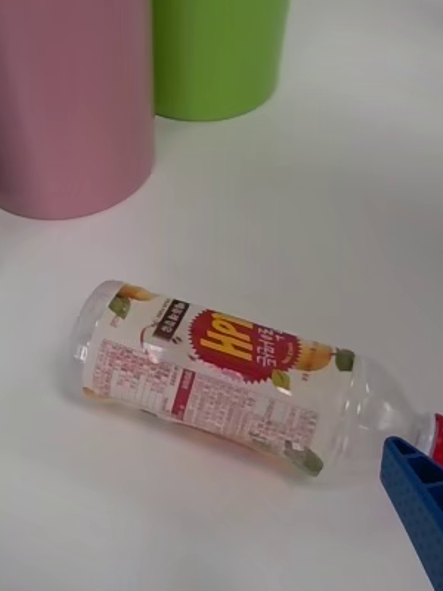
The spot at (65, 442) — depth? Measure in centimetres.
32.5
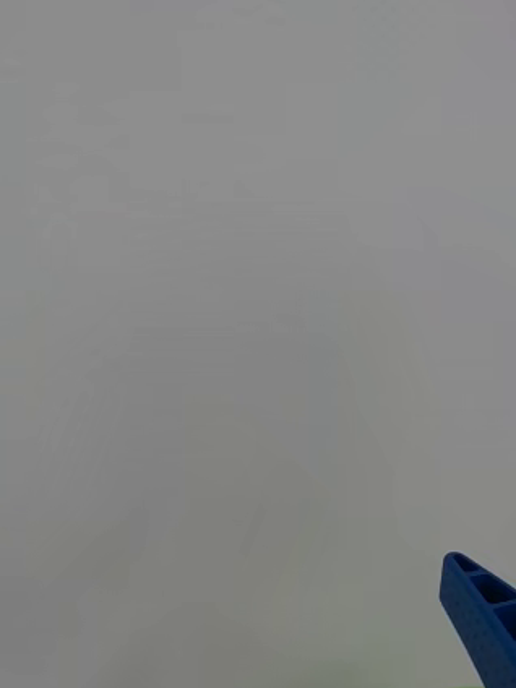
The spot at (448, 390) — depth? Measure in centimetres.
39.9
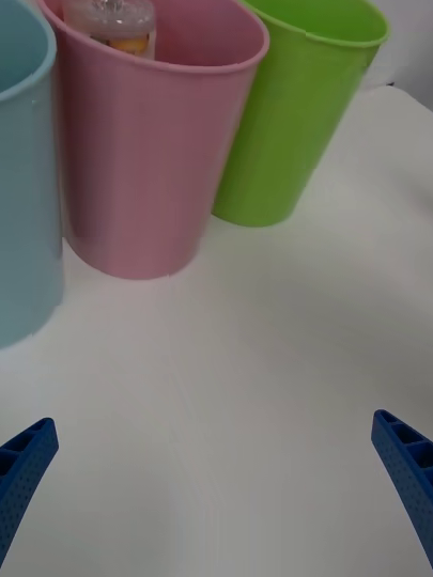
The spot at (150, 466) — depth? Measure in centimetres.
32.6
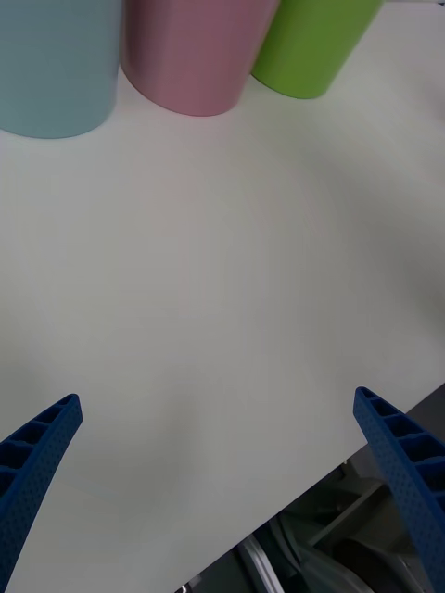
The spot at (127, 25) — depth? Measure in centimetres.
36.9
